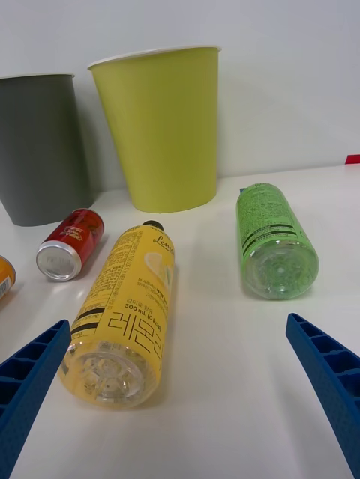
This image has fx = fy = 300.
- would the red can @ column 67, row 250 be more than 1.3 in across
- yes
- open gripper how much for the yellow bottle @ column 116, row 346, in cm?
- roughly 5.9 cm
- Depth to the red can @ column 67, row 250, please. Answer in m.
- About 0.322 m.
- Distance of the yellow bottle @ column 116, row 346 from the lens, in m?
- 0.166 m from the camera.
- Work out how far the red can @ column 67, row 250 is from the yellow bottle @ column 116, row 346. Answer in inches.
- Looks like 7.3 in.
